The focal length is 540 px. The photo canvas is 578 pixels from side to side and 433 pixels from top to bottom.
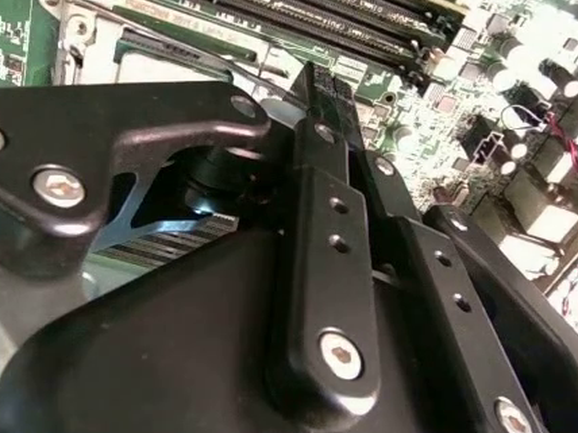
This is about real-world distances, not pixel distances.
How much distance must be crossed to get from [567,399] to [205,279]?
0.066 m

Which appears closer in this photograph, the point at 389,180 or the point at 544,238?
the point at 389,180

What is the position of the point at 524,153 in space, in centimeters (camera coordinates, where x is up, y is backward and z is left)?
(2.5, -20.8, -9.2)

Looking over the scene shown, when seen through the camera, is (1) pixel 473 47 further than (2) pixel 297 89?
Yes

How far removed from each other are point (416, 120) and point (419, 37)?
3.6cm

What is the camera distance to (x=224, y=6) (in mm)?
181

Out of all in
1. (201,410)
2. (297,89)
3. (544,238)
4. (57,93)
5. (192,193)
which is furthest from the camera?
(544,238)

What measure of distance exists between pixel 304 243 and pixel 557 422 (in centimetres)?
5.5

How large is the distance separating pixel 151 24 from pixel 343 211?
0.124 m

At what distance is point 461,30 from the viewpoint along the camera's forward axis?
0.170 metres

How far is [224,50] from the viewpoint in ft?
0.629

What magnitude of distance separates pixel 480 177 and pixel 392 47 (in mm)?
73

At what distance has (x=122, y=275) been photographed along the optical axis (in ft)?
0.860

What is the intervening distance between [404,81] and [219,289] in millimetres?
135

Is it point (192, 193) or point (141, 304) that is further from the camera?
point (192, 193)

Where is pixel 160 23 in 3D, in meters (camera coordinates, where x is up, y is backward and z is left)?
(0.068, -0.186, 0.046)

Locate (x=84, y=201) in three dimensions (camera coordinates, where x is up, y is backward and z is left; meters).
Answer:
(0.002, -0.074, 0.029)

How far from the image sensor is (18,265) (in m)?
0.072

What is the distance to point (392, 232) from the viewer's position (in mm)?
108

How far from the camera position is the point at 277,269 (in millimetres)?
87

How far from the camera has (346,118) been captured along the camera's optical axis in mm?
144

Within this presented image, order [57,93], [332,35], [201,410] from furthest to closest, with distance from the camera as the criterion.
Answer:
[332,35] → [57,93] → [201,410]

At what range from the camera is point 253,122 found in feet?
0.379
